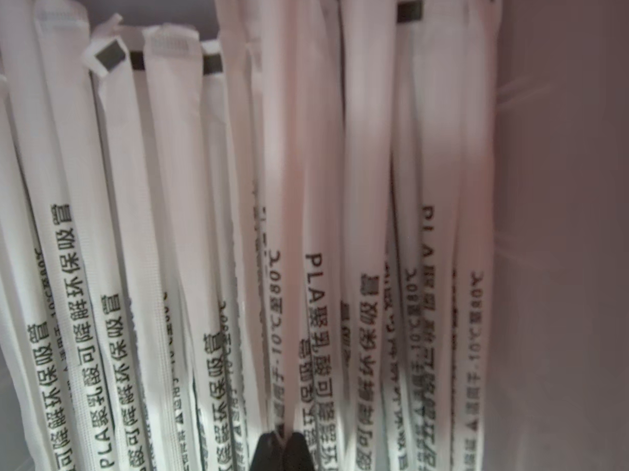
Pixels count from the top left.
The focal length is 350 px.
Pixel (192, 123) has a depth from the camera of 3.7 inches.
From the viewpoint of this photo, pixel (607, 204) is 4.5 inches away.
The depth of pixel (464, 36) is 3.5 inches.
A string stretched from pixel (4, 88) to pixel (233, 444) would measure 4.9 inches.
